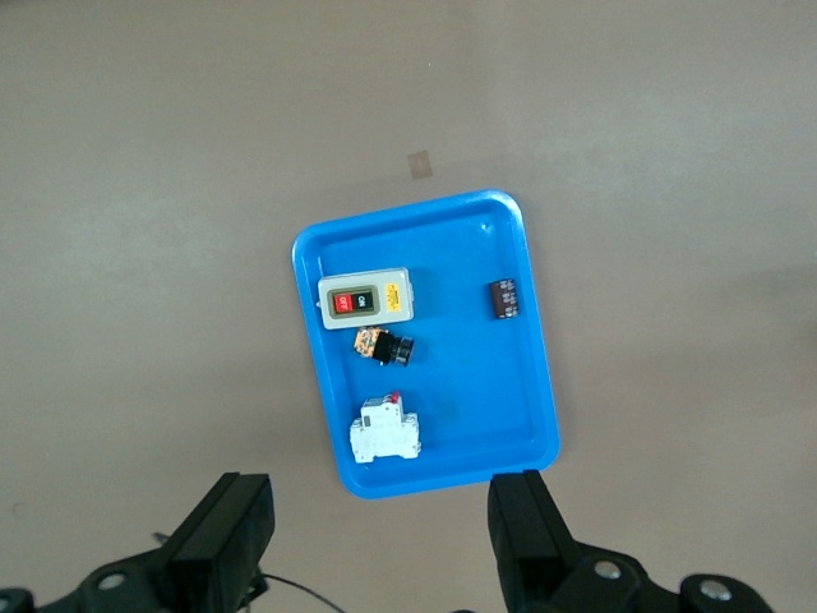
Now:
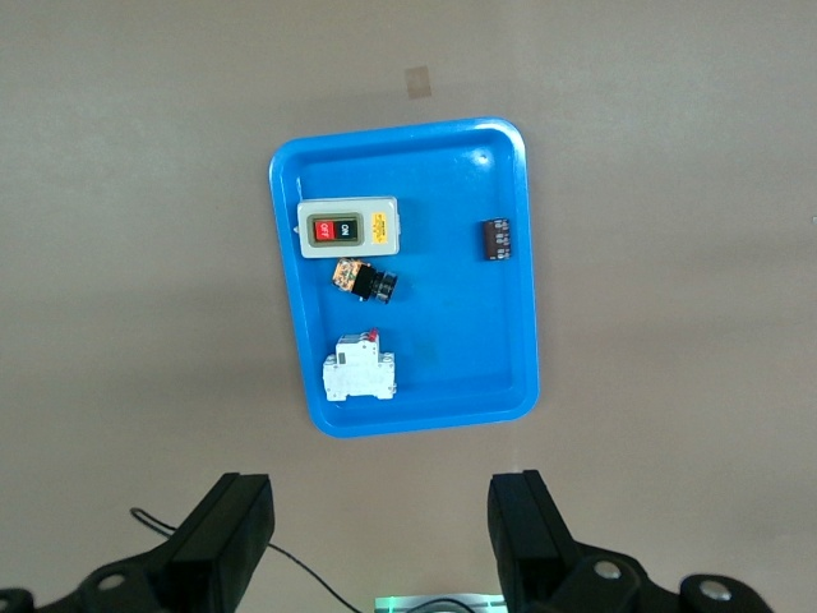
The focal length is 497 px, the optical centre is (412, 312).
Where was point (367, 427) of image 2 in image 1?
[395, 487]
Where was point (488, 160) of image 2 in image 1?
[489, 227]
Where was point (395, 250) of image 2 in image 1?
[409, 316]
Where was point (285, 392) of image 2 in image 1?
[316, 457]
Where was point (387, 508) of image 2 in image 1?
[422, 570]
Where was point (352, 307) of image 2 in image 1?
[374, 371]
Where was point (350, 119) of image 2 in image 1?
[362, 202]
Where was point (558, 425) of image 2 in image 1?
[585, 476]
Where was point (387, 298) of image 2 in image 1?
[405, 361]
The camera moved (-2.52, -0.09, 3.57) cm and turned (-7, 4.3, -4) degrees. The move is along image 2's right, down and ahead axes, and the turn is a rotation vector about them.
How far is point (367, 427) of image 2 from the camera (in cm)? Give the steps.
Match in image 1: (395, 487)
Lens distortion: small
Without the rotation = (395, 487) rotated by (7, -4.3, 4) degrees = (349, 419)
Shift in x = 349 - 367 = -18 px
Pixels from centre = 349 - 412 = -63 px
Depth = (focal length × move right - pixels from centre × move ahead) / shift = (497 × (-2.52) - (-63) × 3.57) / (-18) = (-1252.44 - (-224.91)) / (-18) = -1027.53 / (-18) = 57.1 cm
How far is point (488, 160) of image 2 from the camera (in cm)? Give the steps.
Match in image 1: (489, 227)
Lens distortion: small
Without the rotation = (489, 227) rotated by (7, -4.3, 4) degrees = (461, 168)
Shift in x = 461 - 488 = -27 px
Pixels from centre = 461 - 412 = 49 px
Depth = (focal length × move right - pixels from centre × move ahead) / shift = (497 × (-2.52) - 49 × 3.57) / (-27) = (-1252.44 - 174.93) / (-27) = -1427.37 / (-27) = 52.9 cm
